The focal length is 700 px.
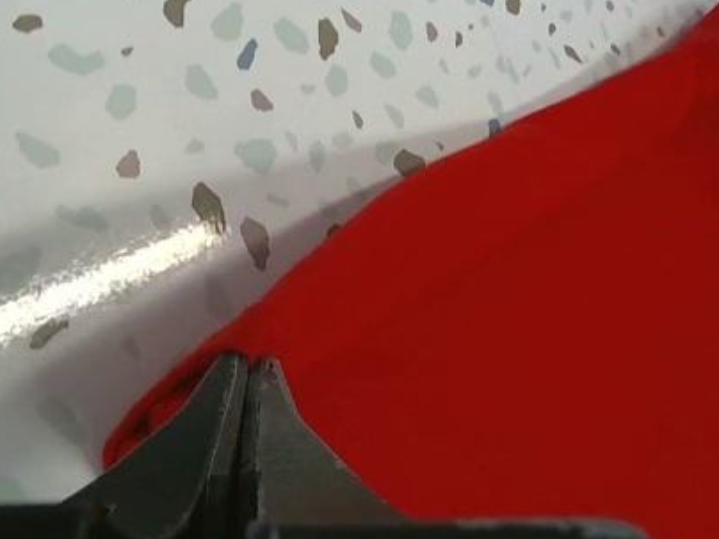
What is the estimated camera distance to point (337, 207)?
11.70 inches

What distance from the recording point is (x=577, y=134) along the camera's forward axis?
1.334 feet

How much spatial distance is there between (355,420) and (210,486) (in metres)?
0.205

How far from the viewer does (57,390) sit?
0.211 m

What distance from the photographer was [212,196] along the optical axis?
0.847 ft

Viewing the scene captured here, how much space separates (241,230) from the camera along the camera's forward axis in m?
0.264

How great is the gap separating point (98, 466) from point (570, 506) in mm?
244

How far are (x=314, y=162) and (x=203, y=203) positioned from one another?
58 millimetres

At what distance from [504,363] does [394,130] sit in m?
0.124

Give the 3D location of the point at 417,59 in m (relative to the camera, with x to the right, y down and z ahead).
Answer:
(0.028, -0.104, 0.346)

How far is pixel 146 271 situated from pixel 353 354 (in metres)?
0.095

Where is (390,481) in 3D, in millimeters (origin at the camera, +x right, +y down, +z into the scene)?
(12, 86, 288)

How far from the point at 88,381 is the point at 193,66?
0.409 ft

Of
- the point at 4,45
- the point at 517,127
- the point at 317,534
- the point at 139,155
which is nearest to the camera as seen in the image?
the point at 317,534

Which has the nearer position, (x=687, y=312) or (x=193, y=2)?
(x=193, y=2)

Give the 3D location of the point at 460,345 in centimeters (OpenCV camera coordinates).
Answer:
(4.6, 3.5, 32.8)

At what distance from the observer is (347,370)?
0.285 m

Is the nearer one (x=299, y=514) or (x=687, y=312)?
(x=299, y=514)

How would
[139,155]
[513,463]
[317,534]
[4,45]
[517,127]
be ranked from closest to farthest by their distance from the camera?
[317,534] < [4,45] < [139,155] < [513,463] < [517,127]

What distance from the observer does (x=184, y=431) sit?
0.097m

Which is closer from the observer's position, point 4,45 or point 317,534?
point 317,534

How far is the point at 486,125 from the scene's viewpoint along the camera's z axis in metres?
0.374

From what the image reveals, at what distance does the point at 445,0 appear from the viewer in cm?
36.8
